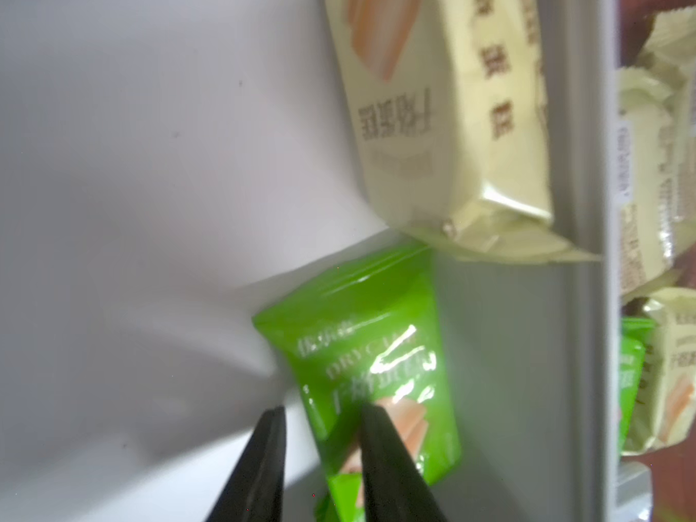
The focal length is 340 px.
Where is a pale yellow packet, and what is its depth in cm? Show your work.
Position in the image: (687, 314)
Opposite edges: (649, 451), (690, 289)
Apparent span = sqrt((690 - 649)^2 + (451 - 289)^2) = 167 px
Actual span ≈ 7.1 cm
Depth = focal length * actual span / apparent span = 340 * 7.1 / 167 = 14.5 cm
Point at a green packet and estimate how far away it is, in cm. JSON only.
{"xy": [351, 329], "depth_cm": 9.0}
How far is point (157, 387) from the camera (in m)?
0.090
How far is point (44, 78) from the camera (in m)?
0.071
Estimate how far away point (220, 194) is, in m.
0.087
